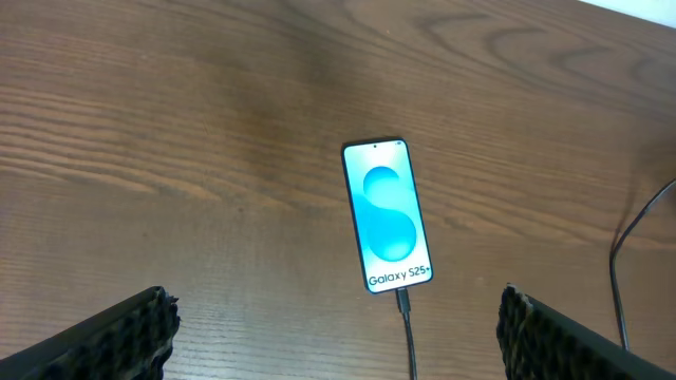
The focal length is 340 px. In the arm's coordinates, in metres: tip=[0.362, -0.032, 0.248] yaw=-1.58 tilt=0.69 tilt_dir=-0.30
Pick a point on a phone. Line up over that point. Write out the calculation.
Phone: at (376, 162)
Where the gripper would land: (278, 274)
Error right in the picture: about 0.098 m
Error up in the picture: about 0.119 m
Picture right, in the arm's axes = (cos(yaw), sin(yaw)) = (cos(-1.58), sin(-1.58)) = (-0.009, -1.000)
Picture up, in the arm's axes = (-sin(yaw), cos(yaw)) = (1.000, -0.009)
Move = error right * picture right + error up * picture up = 0.098 * (-0.009, -1.000) + 0.119 * (1.000, -0.009) = (0.118, -0.099) m
New position = tip + move = (0.362, -0.032) + (0.118, -0.099) = (0.480, -0.131) m
Distance to move = sqrt(0.118^2 + (-0.099)^2) = 0.154 m
Already lined up (within 0.02 m)? 0.154 >= 0.02, so no
